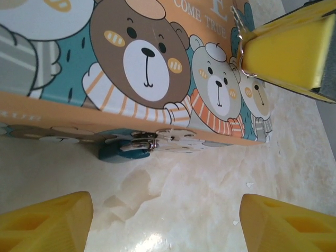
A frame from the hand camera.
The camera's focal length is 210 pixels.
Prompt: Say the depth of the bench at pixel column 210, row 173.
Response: Roughly 20.7 cm

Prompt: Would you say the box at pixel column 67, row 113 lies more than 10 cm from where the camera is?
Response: No

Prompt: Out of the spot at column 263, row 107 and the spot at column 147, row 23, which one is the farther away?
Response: The spot at column 263, row 107

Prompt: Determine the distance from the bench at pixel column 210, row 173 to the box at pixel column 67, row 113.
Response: Roughly 16.7 cm

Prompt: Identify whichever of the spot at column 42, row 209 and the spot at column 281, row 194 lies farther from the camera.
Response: The spot at column 281, row 194

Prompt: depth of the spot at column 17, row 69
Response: Roughly 5.3 cm

